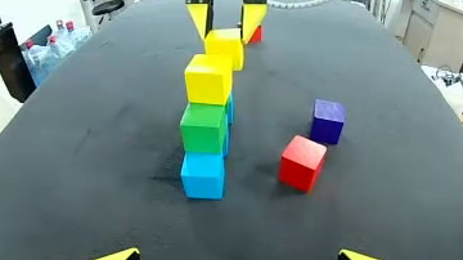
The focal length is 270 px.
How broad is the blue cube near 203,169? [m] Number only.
0.032

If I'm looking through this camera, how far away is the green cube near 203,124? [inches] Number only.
7.8

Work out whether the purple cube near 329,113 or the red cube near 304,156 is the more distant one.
purple cube

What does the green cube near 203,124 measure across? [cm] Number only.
3.4

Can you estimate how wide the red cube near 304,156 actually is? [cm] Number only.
3.3

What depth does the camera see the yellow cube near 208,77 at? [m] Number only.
0.192

